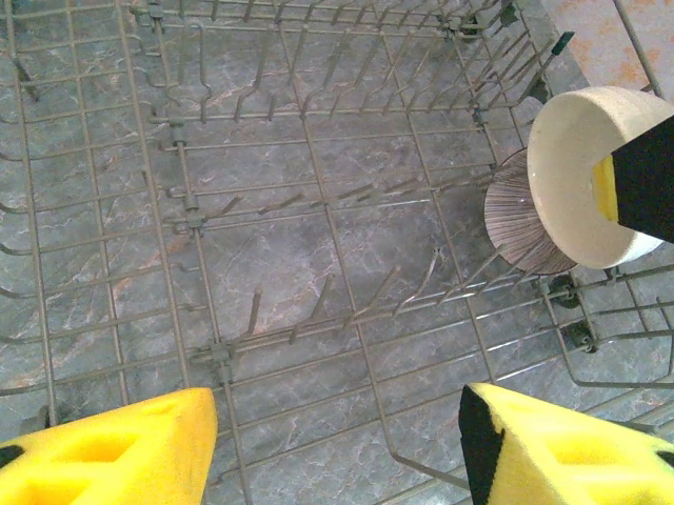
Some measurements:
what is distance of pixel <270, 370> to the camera Looks like 33.1 centimeters.
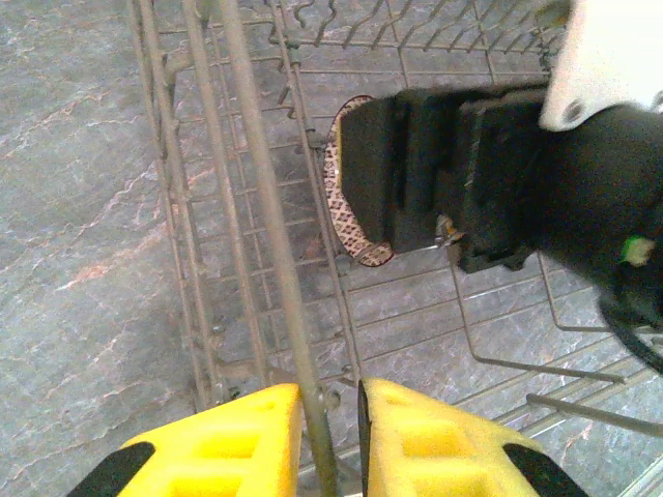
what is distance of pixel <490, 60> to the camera Looks like 46.0 centimeters.
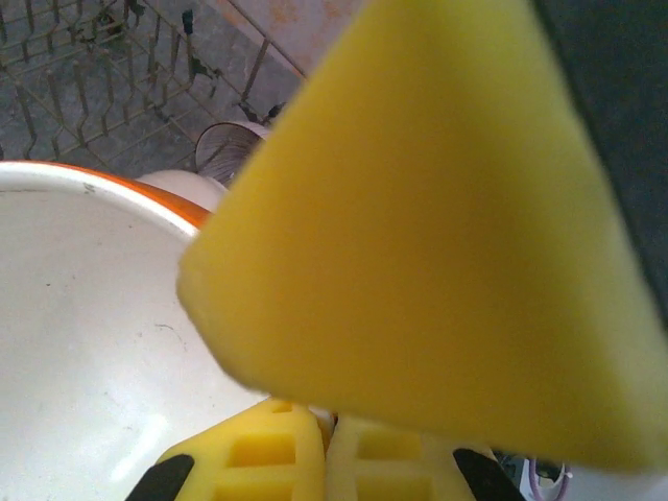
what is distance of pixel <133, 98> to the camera Looks like 47.8 centimeters.
